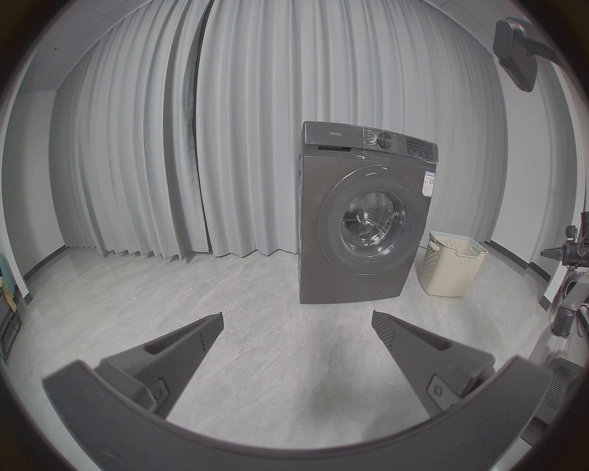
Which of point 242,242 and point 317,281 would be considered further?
point 242,242

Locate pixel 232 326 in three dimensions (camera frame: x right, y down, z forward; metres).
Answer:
(-0.294, 0.442, 0.675)

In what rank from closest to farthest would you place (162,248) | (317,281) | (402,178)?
(402,178) → (317,281) → (162,248)

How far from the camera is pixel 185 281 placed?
95.4 centimetres

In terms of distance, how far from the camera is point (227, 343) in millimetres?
585

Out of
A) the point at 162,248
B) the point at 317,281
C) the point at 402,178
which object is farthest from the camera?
the point at 162,248

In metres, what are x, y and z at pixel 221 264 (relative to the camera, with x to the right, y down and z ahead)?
(-0.568, 0.227, 1.171)

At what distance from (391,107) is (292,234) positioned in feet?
4.081

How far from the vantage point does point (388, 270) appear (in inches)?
28.24

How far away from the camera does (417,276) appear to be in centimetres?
98.1

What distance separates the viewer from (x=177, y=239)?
3.350ft

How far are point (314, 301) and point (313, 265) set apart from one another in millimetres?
238

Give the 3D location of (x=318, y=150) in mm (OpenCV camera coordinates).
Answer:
(85, -294, 511)

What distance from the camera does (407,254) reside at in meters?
0.677

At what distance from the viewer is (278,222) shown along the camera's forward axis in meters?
1.230

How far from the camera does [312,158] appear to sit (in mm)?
524

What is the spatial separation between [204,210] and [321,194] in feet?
3.076

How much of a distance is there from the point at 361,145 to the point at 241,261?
1.103 meters

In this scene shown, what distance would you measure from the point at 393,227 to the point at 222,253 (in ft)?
4.003

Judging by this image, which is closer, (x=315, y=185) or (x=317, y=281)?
(x=315, y=185)

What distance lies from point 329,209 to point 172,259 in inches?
54.91

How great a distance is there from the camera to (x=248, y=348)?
22.73 inches

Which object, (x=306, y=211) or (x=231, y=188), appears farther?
(x=231, y=188)
